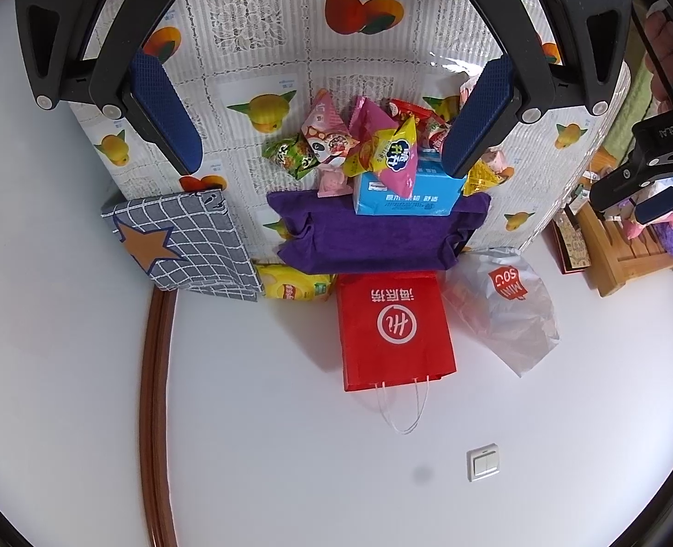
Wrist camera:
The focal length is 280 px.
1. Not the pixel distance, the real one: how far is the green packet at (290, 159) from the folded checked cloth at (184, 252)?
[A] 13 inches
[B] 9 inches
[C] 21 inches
[A] 13 inches
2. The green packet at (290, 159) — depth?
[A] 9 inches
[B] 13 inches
[B] 13 inches
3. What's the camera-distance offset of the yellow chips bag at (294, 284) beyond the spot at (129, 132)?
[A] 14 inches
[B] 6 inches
[A] 14 inches
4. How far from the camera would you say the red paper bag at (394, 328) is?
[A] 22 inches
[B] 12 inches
[A] 22 inches
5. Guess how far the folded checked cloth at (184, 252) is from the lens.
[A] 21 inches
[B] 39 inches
[A] 21 inches
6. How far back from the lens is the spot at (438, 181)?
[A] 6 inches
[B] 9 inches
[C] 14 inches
[C] 14 inches
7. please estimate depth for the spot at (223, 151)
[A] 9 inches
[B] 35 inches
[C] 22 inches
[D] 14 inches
[D] 14 inches
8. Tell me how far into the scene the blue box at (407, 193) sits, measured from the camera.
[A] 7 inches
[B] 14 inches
[B] 14 inches
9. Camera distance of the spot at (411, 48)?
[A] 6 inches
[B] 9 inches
[B] 9 inches
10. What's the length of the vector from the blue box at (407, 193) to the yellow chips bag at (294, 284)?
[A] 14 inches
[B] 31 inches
[A] 14 inches
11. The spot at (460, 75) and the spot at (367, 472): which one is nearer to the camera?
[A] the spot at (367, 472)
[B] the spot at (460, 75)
[B] the spot at (460, 75)
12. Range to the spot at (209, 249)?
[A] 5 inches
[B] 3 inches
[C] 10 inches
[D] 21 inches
[D] 21 inches
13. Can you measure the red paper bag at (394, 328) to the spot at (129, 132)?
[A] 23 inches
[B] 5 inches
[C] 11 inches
[A] 23 inches
